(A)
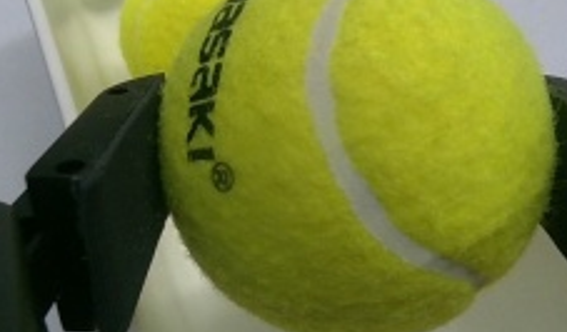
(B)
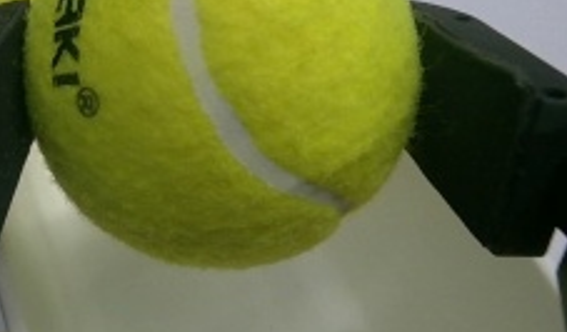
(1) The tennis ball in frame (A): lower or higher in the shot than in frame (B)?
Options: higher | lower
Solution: lower
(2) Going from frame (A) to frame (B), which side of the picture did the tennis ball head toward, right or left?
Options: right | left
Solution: left
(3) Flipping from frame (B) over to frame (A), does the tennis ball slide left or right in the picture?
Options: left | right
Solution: right
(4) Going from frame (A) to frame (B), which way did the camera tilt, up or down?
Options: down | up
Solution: down
